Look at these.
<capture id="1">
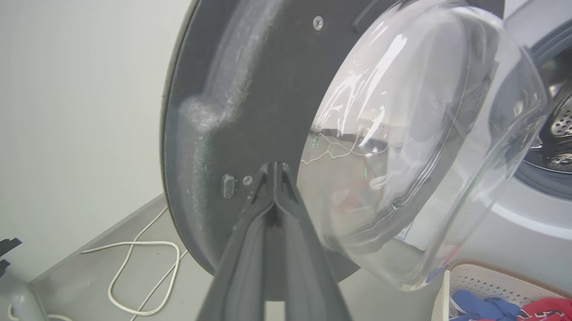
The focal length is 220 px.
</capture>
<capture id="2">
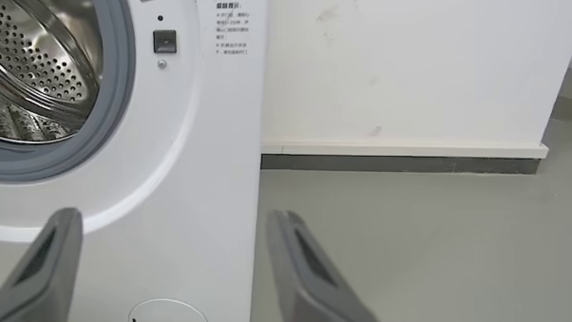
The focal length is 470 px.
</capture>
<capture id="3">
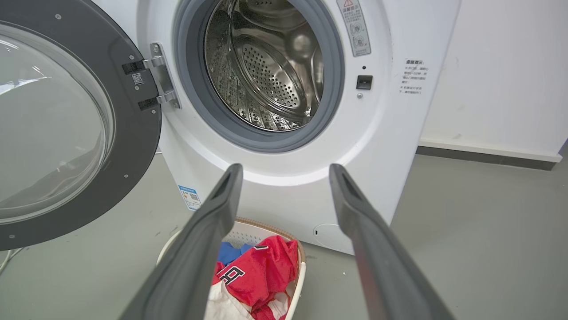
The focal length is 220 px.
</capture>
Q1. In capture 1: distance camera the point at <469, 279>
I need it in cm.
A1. The camera depth at the point at <469, 279> is 47.0 cm.

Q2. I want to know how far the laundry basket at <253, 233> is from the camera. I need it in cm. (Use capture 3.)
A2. Looking through the camera, the laundry basket at <253, 233> is about 55.5 cm away.

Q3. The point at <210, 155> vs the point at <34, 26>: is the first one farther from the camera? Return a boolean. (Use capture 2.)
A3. false

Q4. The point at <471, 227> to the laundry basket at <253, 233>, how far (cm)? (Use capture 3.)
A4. Straight-line distance, the point at <471, 227> to the laundry basket at <253, 233>: 65.8 cm.

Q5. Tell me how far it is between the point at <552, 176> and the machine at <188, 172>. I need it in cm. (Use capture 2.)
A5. The straight-line distance between the point at <552, 176> and the machine at <188, 172> is 102.6 cm.

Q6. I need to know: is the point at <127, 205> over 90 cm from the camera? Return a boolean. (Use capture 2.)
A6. false

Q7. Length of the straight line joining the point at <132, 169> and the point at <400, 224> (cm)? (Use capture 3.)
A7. distance from the point at <132, 169> to the point at <400, 224> is roughly 74.9 cm

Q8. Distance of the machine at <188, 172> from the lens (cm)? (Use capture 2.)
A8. The machine at <188, 172> has a depth from the camera of 50.1 cm.

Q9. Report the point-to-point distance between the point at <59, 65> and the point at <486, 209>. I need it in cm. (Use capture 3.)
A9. The real-world distance between the point at <59, 65> and the point at <486, 209> is approximately 112.7 cm.

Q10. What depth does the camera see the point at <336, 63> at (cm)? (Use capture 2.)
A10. The point at <336, 63> has a depth from the camera of 107.7 cm.

